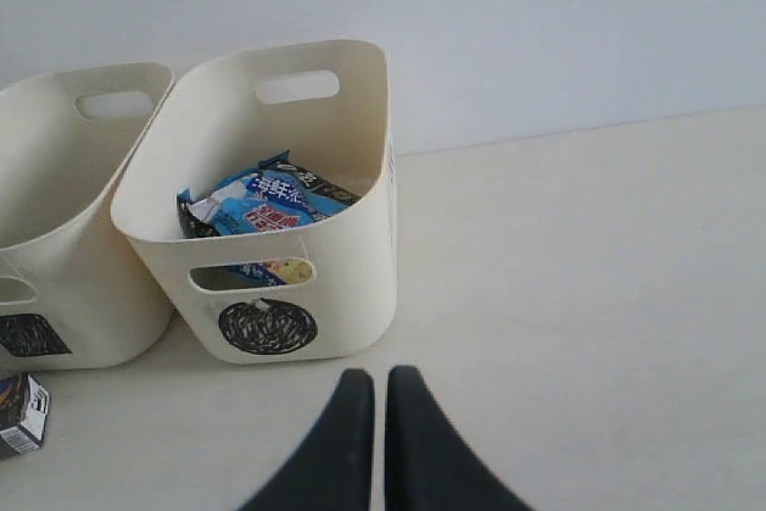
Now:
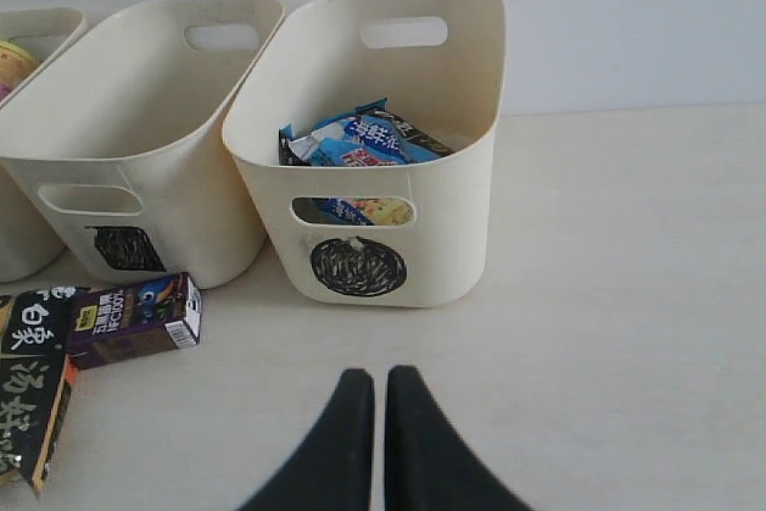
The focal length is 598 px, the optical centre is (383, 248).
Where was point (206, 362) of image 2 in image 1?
[121, 444]
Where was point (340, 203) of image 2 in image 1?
[245, 263]
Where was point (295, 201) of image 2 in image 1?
[193, 272]
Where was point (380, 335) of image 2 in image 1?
[299, 391]
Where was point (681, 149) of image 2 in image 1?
[570, 173]
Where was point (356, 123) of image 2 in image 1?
[258, 180]
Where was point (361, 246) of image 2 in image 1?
[267, 307]
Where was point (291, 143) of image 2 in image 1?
[191, 206]
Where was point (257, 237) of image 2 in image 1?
[166, 306]
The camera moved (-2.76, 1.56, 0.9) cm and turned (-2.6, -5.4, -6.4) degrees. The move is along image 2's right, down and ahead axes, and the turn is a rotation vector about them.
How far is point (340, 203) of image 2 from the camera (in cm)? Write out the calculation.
Match in image 1: (245, 263)
Lens distortion: small
Without the rotation = (245, 263) rotated by (2.6, 5.4, 6.4) degrees = (304, 224)
Parallax in x = 304 - 340 = -36 px
Pixels from centre = 304 - 383 = -79 px
Depth = (focal length · move right - pixels from centre · move ahead) / parallax = (598 · (-2.76) - (-79) · 0.9) / (-36) = (-1650.48 - (-71.1)) / (-36) = -1579.38 / (-36) = 43.9 cm
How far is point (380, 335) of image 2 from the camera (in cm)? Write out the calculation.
Match in image 1: (299, 391)
Lens distortion: small
Without the rotation = (299, 391) rotated by (2.6, 5.4, 6.4) degrees = (343, 354)
Parallax in x = 343 - 380 = -37 px
Pixels from centre = 343 - 383 = -40 px
Depth = (focal length · move right - pixels from centre · move ahead) / parallax = (598 · (-2.76) - (-40) · 0.9) / (-37) = (-1650.48 - (-36)) / (-37) = -1614.48 / (-37) = 43.6 cm
